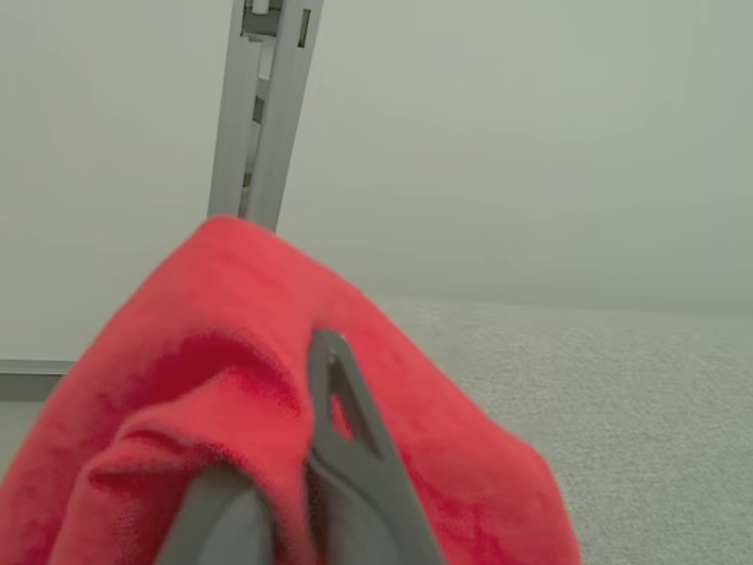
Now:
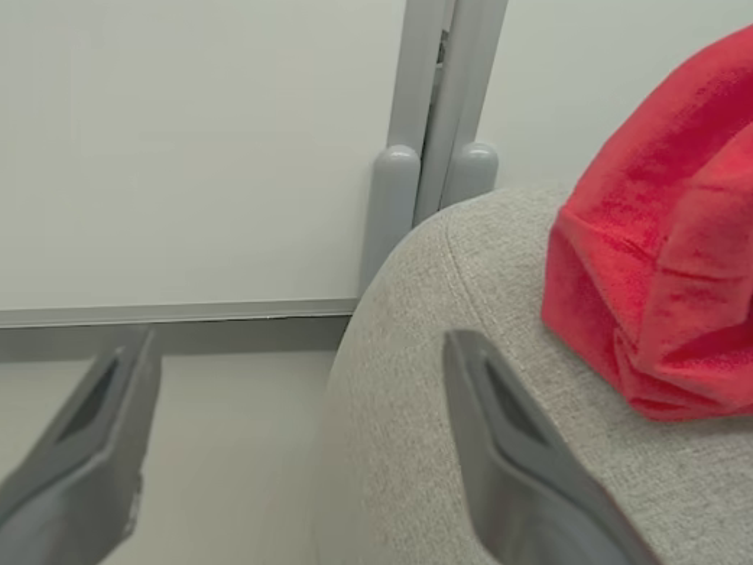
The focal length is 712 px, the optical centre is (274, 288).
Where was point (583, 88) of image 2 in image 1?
[349, 219]
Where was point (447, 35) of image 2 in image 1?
[247, 174]
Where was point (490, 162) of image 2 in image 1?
hidden
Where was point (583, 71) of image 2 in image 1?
[348, 207]
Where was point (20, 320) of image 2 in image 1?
out of view
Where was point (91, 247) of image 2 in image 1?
out of view
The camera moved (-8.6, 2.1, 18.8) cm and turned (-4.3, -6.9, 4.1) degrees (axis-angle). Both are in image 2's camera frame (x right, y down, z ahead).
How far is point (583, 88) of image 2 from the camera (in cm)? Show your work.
Match in image 1: (349, 219)
Lens distortion: small
Without the rotation = (349, 219) rotated by (4.3, 6.9, -4.1) degrees = (431, 154)
Shift in x = 431 - 583 = -152 px
Pixels from centre = 431 - 274 = 157 px
Depth = (focal length * move right - pixels from centre * move ahead) / shift = (712 * (-8.6) - 157 * 18.8) / (-152) = (-6123.2 - 2951.6) / (-152) = -9074.8 / (-152) = 59.7 cm
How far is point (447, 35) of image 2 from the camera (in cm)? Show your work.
Match in image 1: (247, 174)
Lens distortion: small
Without the rotation = (247, 174) rotated by (4.3, 6.9, -4.1) degrees = (323, 117)
Shift in x = 323 - 447 = -124 px
Pixels from centre = 323 - 274 = 49 px
Depth = (focal length * move right - pixels from centre * move ahead) / shift = (712 * (-8.6) - 49 * 18.8) / (-124) = (-6123.2 - 921.2) / (-124) = -7044.4 / (-124) = 56.8 cm
